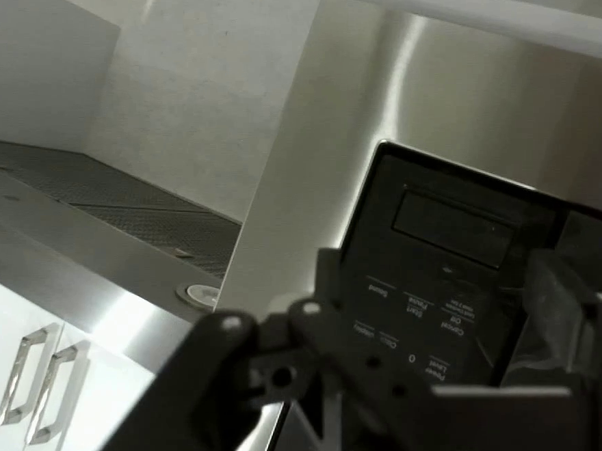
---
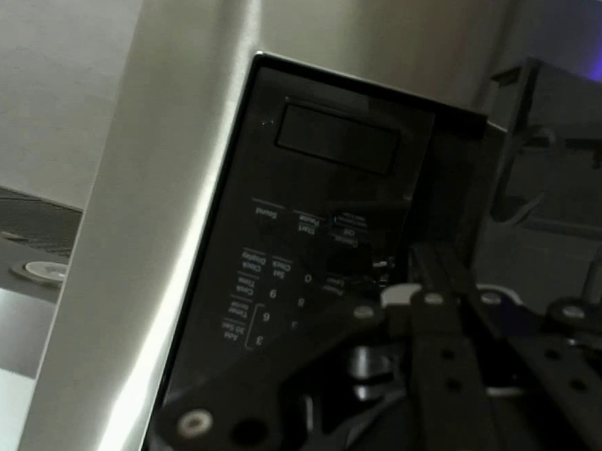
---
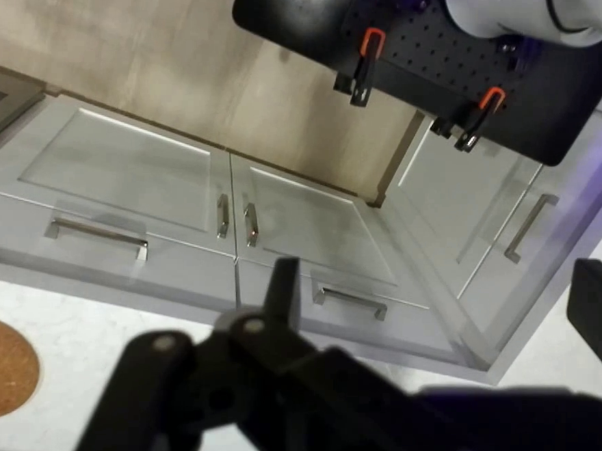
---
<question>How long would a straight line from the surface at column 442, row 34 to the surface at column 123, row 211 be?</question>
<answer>~62.3 cm</answer>
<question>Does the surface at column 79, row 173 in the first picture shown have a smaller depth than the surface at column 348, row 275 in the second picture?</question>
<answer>nope</answer>
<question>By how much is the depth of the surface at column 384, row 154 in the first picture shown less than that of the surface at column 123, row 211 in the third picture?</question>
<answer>64.1 cm</answer>
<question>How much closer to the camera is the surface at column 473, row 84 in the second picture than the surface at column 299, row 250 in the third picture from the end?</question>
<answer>4.5 cm</answer>
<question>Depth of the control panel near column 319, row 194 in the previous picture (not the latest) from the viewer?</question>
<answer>~27.4 cm</answer>
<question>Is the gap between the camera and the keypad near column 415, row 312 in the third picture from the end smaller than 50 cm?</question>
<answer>yep</answer>
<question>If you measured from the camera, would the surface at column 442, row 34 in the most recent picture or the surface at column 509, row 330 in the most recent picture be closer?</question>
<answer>the surface at column 442, row 34 in the most recent picture</answer>
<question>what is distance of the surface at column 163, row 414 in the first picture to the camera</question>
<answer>~8.9 cm</answer>
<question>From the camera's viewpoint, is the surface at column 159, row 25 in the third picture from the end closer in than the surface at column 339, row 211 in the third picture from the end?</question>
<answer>nope</answer>
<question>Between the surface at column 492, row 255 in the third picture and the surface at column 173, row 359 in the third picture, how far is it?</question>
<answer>~100.2 cm</answer>
